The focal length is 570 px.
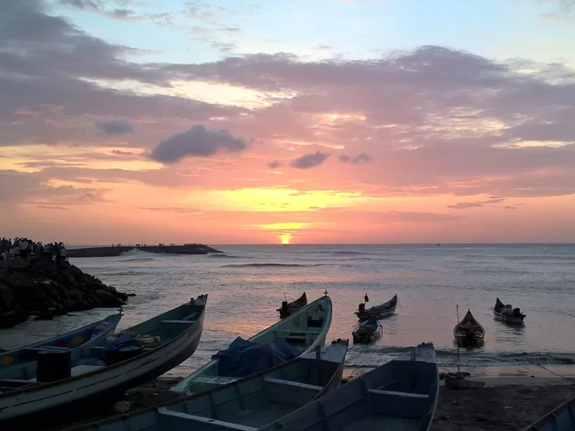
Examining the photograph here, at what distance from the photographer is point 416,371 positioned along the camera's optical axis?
11.0 m

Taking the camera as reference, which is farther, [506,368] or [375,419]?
[506,368]

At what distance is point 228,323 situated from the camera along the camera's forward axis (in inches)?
1284

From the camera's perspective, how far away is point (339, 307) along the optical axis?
42605 mm

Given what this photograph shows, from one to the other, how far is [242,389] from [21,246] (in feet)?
141

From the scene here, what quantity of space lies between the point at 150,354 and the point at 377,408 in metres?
6.35

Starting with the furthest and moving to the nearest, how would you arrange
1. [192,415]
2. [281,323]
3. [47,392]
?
[281,323], [47,392], [192,415]

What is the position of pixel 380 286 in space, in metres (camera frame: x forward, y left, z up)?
(61.68, -10.21, -7.83)

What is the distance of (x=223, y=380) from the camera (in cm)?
1262

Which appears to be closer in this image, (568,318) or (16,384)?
(16,384)

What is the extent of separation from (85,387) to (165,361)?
3.09m

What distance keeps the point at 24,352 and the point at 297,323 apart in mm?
8976

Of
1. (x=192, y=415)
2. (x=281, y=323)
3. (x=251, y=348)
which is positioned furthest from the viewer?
(x=281, y=323)

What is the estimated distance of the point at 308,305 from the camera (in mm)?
21010

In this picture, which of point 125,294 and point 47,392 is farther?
point 125,294

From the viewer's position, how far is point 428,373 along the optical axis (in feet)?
35.4

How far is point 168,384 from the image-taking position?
1680 centimetres

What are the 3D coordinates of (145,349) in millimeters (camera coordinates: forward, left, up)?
(14890, 3595, -3432)

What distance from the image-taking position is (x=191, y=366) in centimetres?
2063

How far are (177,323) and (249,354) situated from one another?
531cm

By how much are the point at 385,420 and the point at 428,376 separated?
5.10 feet

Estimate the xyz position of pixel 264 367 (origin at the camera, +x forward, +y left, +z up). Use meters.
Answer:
(12.94, 0.50, -3.45)

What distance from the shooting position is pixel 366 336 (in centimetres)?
2579
